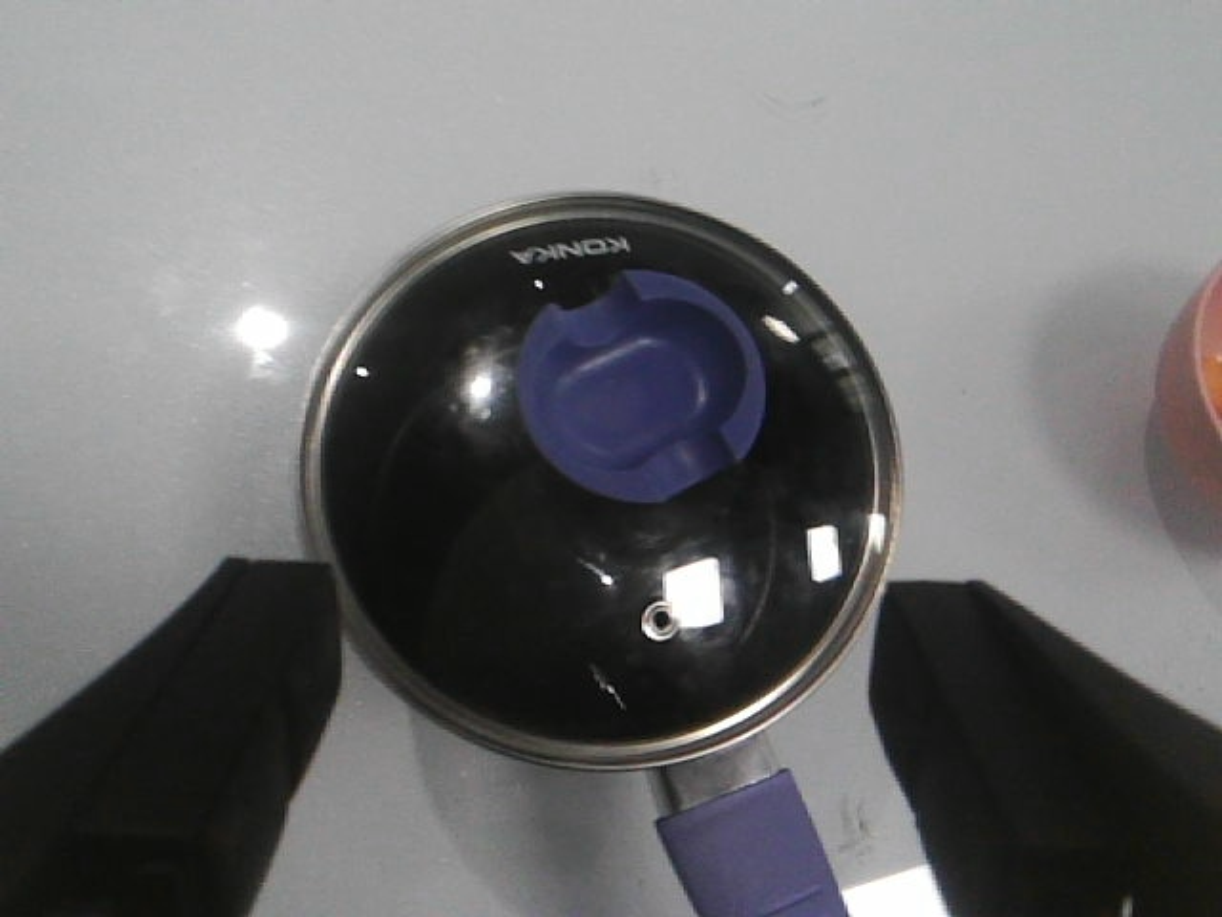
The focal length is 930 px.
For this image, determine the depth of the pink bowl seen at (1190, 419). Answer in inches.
Around 13.4 in
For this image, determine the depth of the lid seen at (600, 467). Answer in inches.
Around 8.5 in
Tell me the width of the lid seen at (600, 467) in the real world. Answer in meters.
Around 0.168 m
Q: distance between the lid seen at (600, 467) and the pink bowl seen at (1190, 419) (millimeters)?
Around 247 mm
